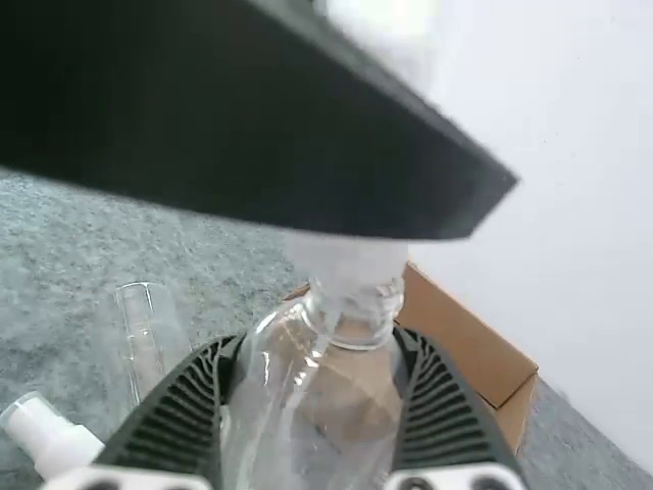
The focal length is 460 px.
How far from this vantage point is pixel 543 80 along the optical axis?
1.447ft

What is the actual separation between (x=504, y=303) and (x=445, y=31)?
0.301m

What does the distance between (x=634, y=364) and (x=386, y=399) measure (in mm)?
455

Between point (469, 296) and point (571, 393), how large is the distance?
145 mm

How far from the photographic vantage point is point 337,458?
110mm

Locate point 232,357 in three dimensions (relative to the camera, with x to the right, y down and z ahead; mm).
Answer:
(-25, 27, 112)

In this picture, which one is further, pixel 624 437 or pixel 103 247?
pixel 624 437

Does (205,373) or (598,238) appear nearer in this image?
(205,373)

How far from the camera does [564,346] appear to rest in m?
0.490

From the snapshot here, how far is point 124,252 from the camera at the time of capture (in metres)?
0.300

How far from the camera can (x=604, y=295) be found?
457mm

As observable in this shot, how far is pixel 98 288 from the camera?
0.267 m

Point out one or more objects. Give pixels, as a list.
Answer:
- clear bottle (307,408)

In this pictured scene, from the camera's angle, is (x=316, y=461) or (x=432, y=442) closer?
(x=432, y=442)

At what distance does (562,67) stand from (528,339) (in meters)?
0.281

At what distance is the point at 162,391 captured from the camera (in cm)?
9.4

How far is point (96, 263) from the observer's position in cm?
28.1

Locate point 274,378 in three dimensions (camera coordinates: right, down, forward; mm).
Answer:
(-14, 31, 106)
